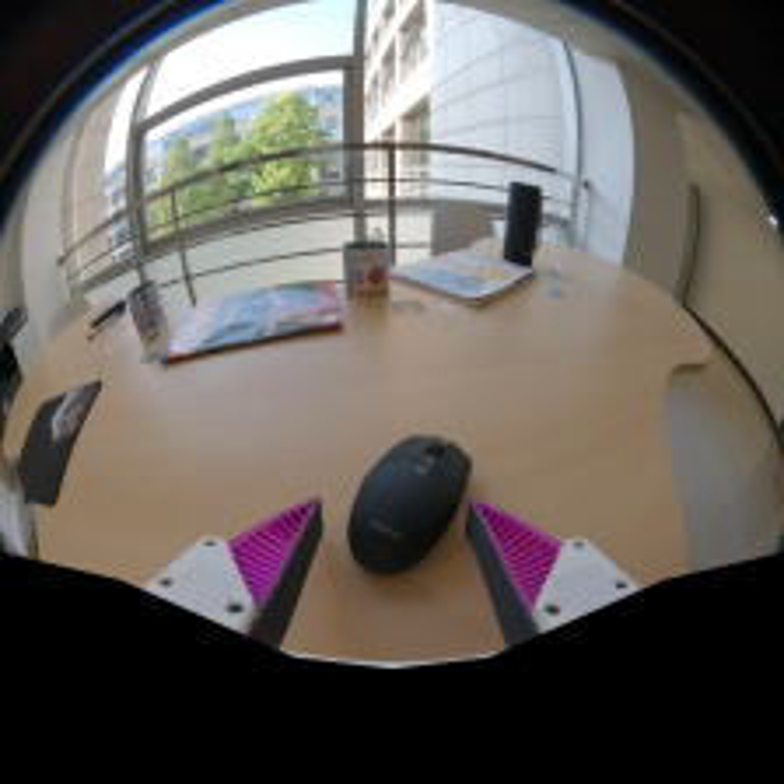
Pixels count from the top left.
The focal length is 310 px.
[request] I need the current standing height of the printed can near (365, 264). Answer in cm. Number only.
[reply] 8.4
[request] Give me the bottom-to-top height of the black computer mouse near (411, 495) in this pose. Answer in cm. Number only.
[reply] 3.8
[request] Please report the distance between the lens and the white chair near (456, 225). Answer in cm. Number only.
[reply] 127.6
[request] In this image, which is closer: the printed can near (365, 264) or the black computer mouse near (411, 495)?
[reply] black computer mouse
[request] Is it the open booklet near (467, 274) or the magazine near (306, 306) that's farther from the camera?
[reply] open booklet
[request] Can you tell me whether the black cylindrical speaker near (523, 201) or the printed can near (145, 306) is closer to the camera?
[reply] printed can
